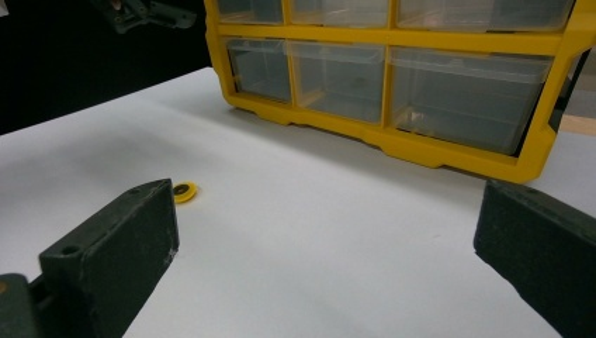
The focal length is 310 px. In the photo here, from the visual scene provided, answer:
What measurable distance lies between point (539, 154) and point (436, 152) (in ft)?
0.244

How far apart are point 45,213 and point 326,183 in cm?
27.2

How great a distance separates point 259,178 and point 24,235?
0.212 meters

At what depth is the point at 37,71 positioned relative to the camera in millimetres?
789

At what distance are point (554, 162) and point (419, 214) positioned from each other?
154 millimetres

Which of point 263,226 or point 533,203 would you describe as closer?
point 533,203

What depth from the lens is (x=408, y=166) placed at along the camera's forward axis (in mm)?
293

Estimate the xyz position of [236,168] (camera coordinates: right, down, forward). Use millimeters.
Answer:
(-64, -1, 324)

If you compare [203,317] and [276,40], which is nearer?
[203,317]

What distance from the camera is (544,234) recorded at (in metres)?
0.073

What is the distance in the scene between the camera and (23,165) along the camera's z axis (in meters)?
0.382

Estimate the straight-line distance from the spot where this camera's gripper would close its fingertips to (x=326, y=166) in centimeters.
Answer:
19.7

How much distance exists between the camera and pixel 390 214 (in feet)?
0.792

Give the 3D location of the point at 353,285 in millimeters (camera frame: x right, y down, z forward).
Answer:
(35, 73, 192)

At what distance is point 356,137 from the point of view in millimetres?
335

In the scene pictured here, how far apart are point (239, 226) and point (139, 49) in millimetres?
1015

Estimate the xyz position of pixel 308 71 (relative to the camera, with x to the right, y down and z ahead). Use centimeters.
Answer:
(1.3, -11.1, 34.9)

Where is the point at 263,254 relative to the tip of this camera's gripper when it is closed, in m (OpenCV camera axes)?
(-0.033, 0.055, 0.109)

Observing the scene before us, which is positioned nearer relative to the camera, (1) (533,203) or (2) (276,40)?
(1) (533,203)

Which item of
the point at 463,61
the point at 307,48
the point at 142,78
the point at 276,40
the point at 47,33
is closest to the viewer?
the point at 463,61

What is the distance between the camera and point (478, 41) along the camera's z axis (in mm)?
223

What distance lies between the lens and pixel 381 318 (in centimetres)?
17.2

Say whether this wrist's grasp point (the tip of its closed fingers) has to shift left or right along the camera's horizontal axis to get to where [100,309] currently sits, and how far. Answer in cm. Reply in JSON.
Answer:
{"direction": "left", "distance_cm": 4.7}

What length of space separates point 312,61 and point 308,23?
3.9 cm

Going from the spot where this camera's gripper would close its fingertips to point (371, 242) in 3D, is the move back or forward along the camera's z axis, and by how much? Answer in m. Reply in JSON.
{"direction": "forward", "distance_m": 0.106}

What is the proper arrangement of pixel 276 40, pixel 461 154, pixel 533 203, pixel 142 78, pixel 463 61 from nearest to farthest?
1. pixel 533 203
2. pixel 463 61
3. pixel 461 154
4. pixel 276 40
5. pixel 142 78

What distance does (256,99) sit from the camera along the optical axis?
42.4cm
